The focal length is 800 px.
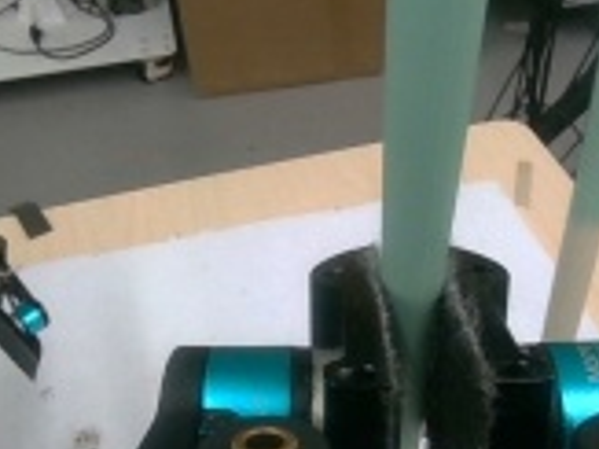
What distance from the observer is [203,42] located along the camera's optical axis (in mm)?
1962

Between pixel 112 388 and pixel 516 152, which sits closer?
pixel 112 388

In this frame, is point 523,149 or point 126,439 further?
point 523,149

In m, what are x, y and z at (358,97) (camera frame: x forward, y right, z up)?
(1.981, 0.145, 0.307)

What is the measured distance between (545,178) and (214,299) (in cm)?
30.7

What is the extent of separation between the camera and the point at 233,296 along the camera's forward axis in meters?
0.571

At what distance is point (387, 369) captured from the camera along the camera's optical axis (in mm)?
82

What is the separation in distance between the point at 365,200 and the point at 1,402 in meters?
0.321

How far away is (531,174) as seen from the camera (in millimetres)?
684

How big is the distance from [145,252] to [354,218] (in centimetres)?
16.4

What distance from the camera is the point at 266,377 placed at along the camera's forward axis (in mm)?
84

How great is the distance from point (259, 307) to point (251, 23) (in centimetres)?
149.0

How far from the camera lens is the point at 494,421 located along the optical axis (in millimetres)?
78

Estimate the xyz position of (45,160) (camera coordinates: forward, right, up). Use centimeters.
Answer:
(186.2, -57.9, 14.4)

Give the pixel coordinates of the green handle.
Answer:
[439, 68]

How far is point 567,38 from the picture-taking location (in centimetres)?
216.0

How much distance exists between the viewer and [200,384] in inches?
3.32
